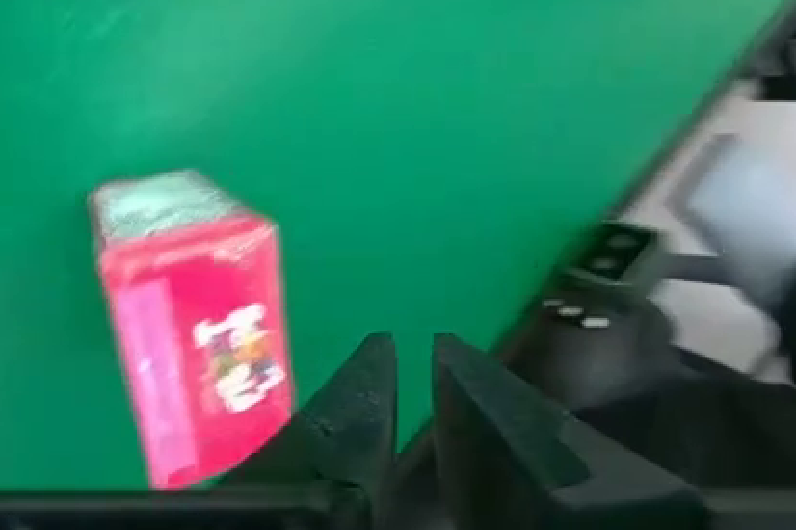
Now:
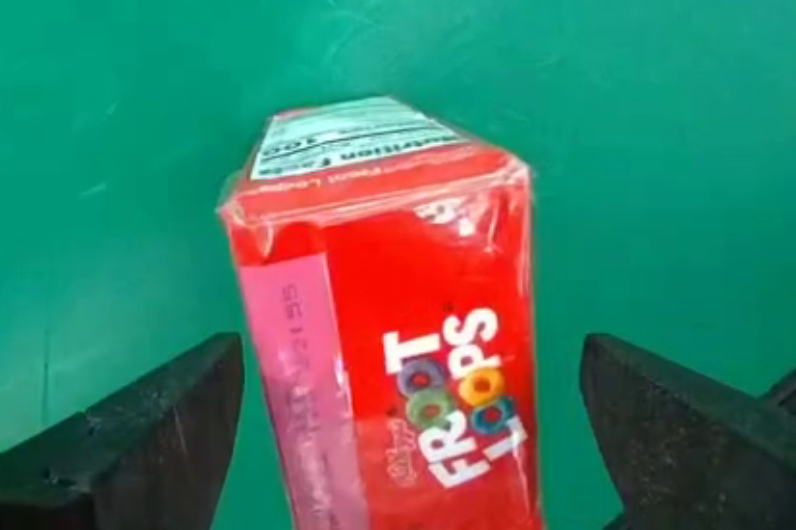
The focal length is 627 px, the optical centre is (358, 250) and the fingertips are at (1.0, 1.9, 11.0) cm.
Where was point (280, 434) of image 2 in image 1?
[134, 388]
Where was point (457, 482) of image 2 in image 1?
[243, 408]
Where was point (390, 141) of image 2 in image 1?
[193, 214]
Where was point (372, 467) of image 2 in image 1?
[193, 403]
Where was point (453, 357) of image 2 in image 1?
[237, 333]
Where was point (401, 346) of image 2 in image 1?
[207, 330]
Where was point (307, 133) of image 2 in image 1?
[138, 208]
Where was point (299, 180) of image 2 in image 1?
[146, 239]
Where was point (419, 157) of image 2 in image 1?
[212, 223]
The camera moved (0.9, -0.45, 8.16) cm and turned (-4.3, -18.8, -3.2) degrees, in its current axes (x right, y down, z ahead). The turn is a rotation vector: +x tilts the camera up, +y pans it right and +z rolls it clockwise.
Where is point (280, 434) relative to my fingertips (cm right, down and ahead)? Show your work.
Same point in image 1: (134, 388)
Lens distortion: small
Without the rotation = (134, 388) rotated by (4.3, 18.8, 3.2) degrees = (345, 326)
Shift in y = 326 - 434 = -108 px
Pixels from centre = 326 - 250 = 76 px
Depth = (focal length * move down - pixels from centre * move ahead) / shift = (627 * (-0.45) - 76 * 8.16) / (-108) = (-282.15 - 620.16) / (-108) = -902.31 / (-108) = 8.4 cm
Right of the camera = (x - centre x) * depth / focal length = (280 - 358) * 8.4 / 627 = -1.0 cm
Down from the camera = (y - centre y) * depth / focal length = (434 - 250) * 8.4 / 627 = 2.5 cm
Offset = (right, down, depth) - fingertips = (-1.0, 2.5, 8.4) - (1.0, 1.9, 11.0) = (-2.0, 0.6, -2.6) cm
Would the fingertips close on that exact spot? maybe
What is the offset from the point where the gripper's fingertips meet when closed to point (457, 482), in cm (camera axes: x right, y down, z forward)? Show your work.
Same point in image 1: (243, 408)
Lens distortion: small
Without the rotation = (243, 408) rotated by (4.3, 18.8, 3.2) degrees = (444, 357)
Shift in y = 357 - 482 = -125 px
Pixels from centre = 357 - 250 = 107 px
Depth = (focal length * move down - pixels from centre * move ahead) / shift = (627 * (-0.45) - 107 * 8.16) / (-125) = (-282.15 - 873.12) / (-125) = -1155.27 / (-125) = 9.2 cm
Right of the camera = (x - centre x) * depth / focal length = (457 - 358) * 9.2 / 627 = 1.5 cm
Down from the camera = (y - centre y) * depth / focal length = (482 - 250) * 9.2 / 627 = 3.4 cm
Offset = (right, down, depth) - fingertips = (1.5, 3.4, 9.2) - (1.0, 1.9, 11.0) = (0.5, 1.5, -1.8) cm
Would the fingertips close on that exact spot? yes
